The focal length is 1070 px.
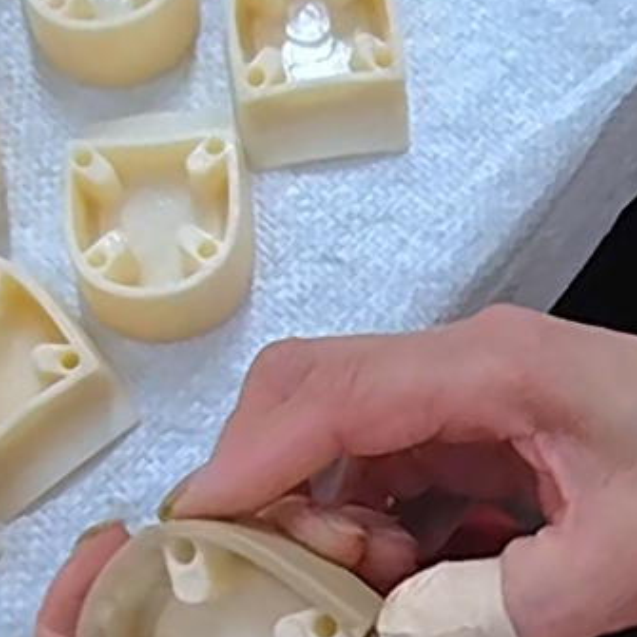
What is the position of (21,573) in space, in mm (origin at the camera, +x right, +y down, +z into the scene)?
(-74, 64, 263)

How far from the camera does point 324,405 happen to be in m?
0.196

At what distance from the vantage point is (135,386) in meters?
0.277

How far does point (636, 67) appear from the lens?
1.002 feet

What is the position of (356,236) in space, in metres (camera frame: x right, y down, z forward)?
(0.010, -0.022, 0.291)

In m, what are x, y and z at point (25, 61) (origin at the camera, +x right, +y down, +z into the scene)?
(-0.083, -0.072, 0.307)

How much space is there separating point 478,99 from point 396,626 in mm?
166

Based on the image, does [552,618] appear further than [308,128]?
No

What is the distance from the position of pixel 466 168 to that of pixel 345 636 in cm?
15.1

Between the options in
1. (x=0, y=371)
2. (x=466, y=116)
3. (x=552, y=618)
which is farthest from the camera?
(x=466, y=116)

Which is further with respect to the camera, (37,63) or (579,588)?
(37,63)

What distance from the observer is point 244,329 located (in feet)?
0.927

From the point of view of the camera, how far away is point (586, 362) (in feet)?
0.651

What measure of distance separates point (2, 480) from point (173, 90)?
0.386ft

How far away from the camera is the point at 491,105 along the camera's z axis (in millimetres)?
301

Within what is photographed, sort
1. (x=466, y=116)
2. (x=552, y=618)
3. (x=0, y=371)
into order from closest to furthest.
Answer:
(x=552, y=618) < (x=0, y=371) < (x=466, y=116)

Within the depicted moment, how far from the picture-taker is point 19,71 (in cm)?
30.6

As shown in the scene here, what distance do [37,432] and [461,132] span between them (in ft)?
0.460

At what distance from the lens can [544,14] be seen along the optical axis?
0.307 metres

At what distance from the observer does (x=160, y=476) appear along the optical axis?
273mm

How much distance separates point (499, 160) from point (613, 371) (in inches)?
4.32

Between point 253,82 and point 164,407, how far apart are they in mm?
88

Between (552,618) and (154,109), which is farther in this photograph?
(154,109)
